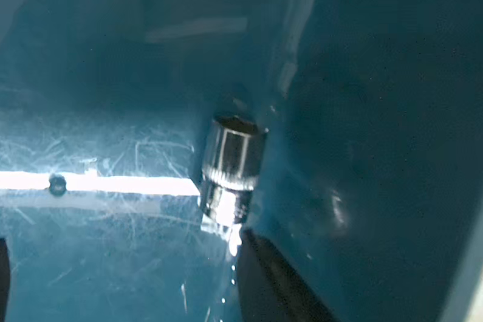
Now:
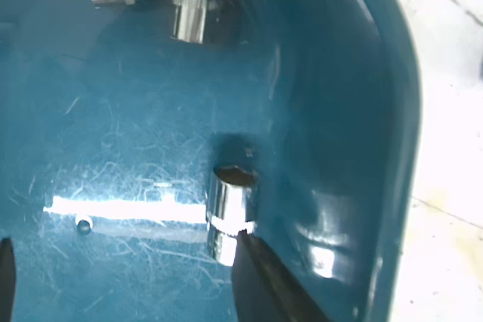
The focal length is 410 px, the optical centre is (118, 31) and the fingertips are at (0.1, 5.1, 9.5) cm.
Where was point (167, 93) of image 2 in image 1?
[169, 25]
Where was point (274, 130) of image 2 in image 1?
[289, 72]
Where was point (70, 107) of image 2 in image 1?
[52, 38]
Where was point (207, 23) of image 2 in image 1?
out of view
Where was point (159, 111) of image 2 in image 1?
[159, 47]
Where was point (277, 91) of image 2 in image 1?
[305, 26]
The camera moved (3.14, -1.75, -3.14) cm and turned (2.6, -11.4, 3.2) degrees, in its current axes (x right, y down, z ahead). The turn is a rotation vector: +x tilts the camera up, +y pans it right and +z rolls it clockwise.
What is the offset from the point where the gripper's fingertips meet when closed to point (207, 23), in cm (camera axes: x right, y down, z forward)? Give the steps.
In image 1: out of view, so can't triangulate
Estimated depth ~ 14.3 cm
Right of the camera = (x - centre x) * depth / focal length = (207 - 118) * 14.3 / 410 = 3.1 cm
Down from the camera = (y - centre y) * depth / focal length = (23 - 31) * 14.3 / 410 = -0.3 cm
From the fingertips = (right, down, depth) - fingertips = (3.1, -0.3, 14.3) - (0.1, 5.1, 9.5) = (3.0, -5.4, 4.8) cm
If I closed now, would that point be between the fingertips? no
